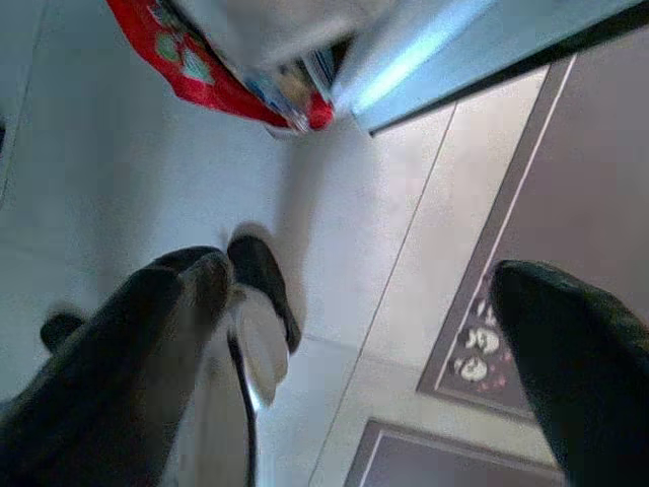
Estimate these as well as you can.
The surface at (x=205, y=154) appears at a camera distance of 58.1 cm.
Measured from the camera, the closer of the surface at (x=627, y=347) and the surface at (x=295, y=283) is the surface at (x=627, y=347).
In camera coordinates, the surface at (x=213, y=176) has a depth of 58.9 cm.
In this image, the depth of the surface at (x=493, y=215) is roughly 62.6 cm.
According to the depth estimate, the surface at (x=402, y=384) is 67.0 cm from the camera.
